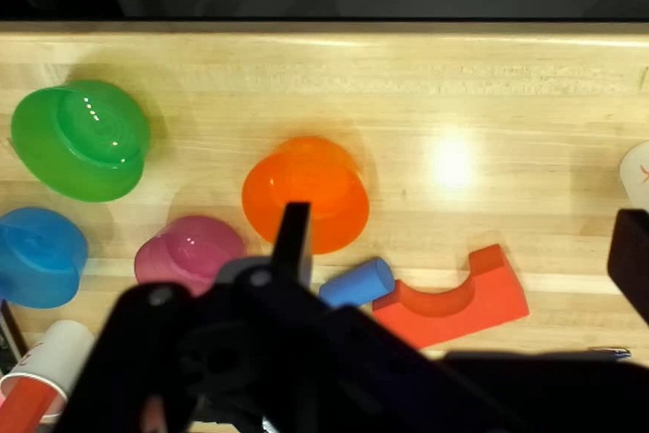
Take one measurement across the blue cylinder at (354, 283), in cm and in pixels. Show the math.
True size ≈ 4.0 cm
Edge pixels: (348, 270), (366, 304)
Size in the image = √((366 − 348)² + (304 − 270)²) = 38 px
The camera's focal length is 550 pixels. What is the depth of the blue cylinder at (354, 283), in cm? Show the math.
Depth = focal length × true size / size in the image = 550 × 4.0 / 38 = 57.9 cm
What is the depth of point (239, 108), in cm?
50.6
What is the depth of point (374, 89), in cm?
48.9
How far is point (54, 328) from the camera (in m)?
0.675
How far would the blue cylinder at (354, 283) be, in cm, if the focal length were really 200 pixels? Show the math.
Depth = focal length × true size / size in the image = 200 × 4.0 / 38 = 21.1 cm
